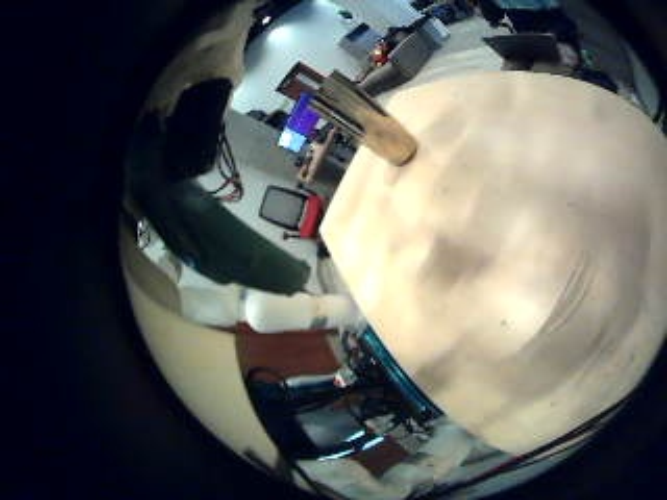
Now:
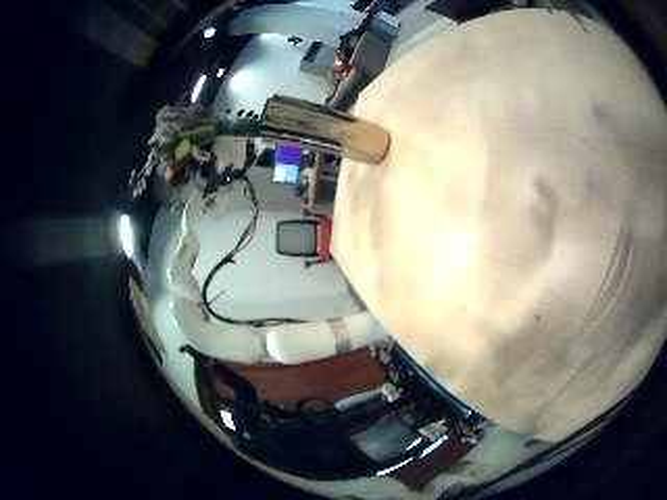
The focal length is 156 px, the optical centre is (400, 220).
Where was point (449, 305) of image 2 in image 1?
[431, 304]
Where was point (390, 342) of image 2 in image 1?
[360, 329]
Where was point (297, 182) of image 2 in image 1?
[299, 152]
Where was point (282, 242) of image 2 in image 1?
[266, 207]
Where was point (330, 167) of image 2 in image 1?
[336, 149]
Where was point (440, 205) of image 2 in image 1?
[446, 220]
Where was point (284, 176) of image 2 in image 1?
[288, 142]
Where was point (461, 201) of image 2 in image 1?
[465, 222]
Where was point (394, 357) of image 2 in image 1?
[360, 344]
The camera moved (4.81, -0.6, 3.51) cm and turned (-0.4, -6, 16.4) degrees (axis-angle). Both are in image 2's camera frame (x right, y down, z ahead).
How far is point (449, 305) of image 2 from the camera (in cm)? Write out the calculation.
Same point in image 1: (431, 304)
Lens distortion: too large to triangulate
Depth ≈ 21.2 cm
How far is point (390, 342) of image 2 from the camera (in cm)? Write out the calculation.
Same point in image 1: (360, 329)
Lens distortion: too large to triangulate
Depth ≈ 36.8 cm
